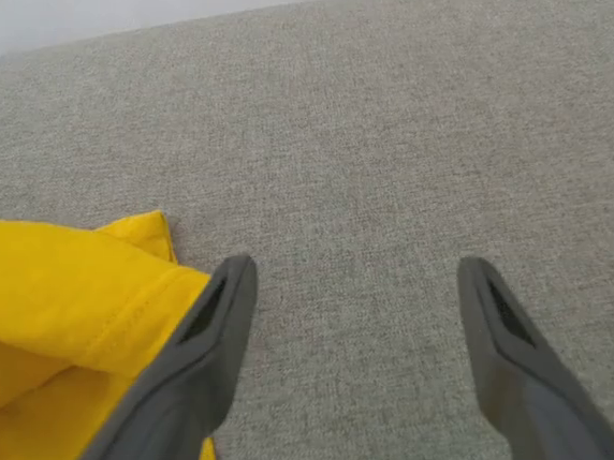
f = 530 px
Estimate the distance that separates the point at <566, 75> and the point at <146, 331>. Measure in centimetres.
About 20.5 centimetres
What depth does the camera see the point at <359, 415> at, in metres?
About 0.146 metres
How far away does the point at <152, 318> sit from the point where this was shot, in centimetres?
About 15.3 centimetres
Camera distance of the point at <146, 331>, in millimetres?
About 152 millimetres
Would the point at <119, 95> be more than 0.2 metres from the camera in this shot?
Yep
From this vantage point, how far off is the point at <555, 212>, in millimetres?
About 179 millimetres
